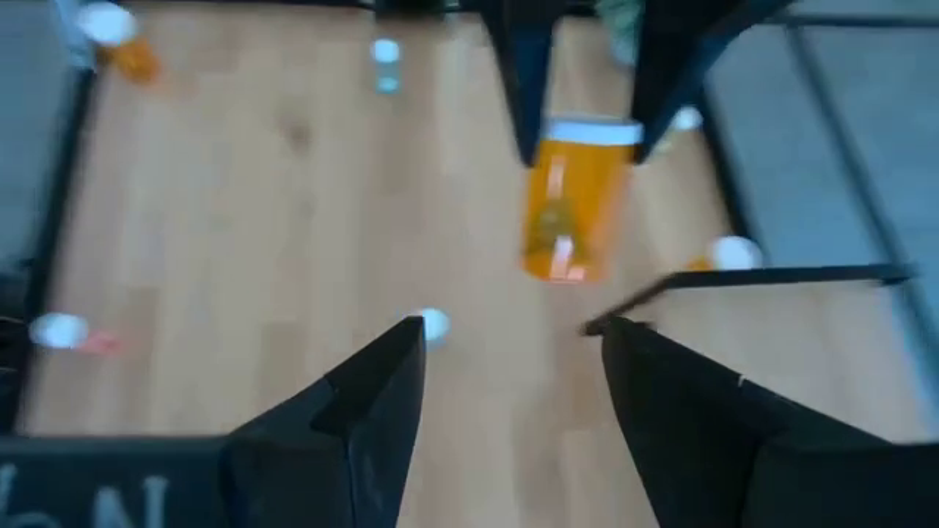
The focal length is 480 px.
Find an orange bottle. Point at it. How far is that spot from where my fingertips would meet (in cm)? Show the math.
Where the fingertips would meet: at (514, 345), depth ≈ 10.9 cm
Orange bottle: at (578, 176), depth ≈ 19.0 cm
Forward = object depth - fingertip depth = 19.0 - 10.9 = 8.1 cm
Right of the fingertips ≈ 3.3 cm
Down from the fingertips ≈ -5.3 cm
Total distance = sqrt(forward^2 + right^2 + down^2) = sqrt(8.1^2 + 3.3^2 + (-5.3)^2) = 10.2 cm
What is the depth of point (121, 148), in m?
0.50
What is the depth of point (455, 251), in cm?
50.8
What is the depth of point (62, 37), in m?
0.52
